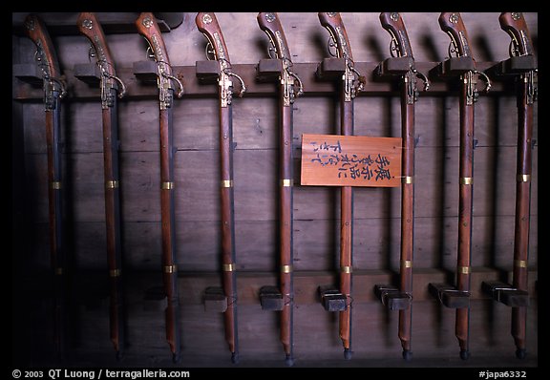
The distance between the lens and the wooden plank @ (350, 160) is 1.29 metres.
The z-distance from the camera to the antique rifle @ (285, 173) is 1.26 metres.
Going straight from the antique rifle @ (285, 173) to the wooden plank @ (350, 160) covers 0.25 metres.
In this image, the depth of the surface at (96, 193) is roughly 1.42 metres.
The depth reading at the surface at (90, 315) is 1.42 metres.
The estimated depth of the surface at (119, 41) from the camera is 1.39 metres.
